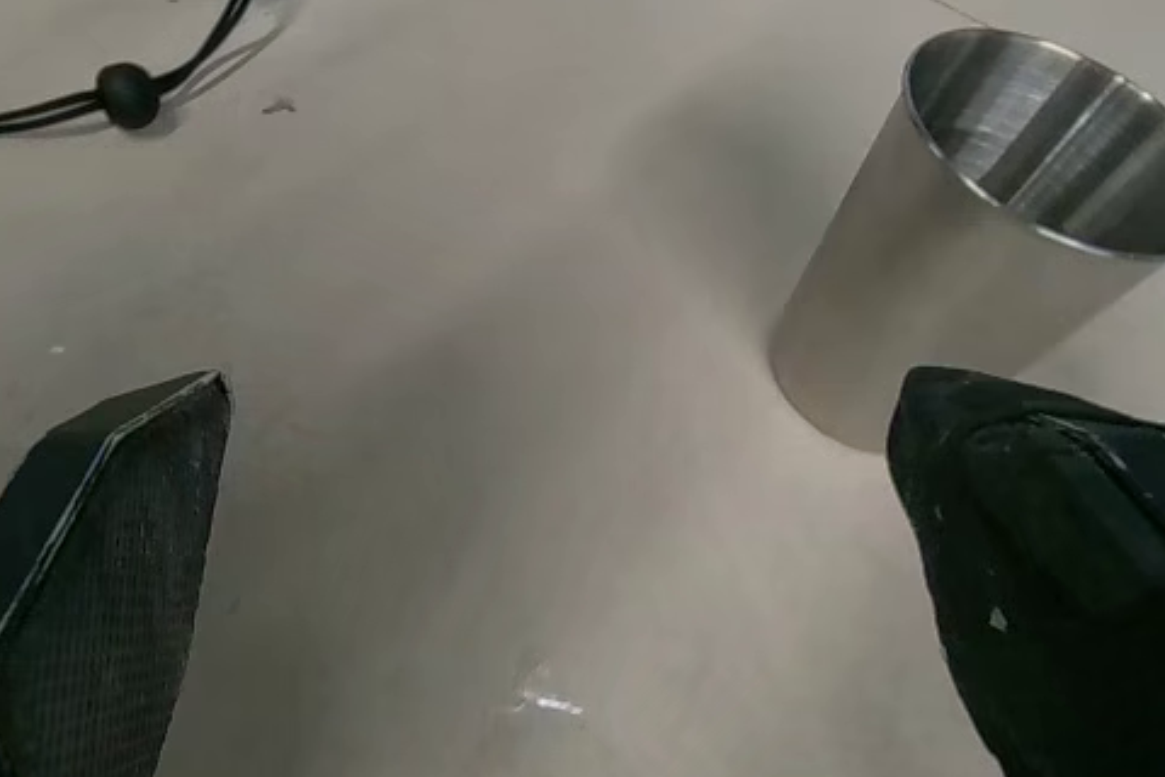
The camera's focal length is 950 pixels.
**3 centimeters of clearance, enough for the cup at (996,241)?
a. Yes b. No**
b

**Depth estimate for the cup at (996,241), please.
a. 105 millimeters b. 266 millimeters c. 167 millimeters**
c

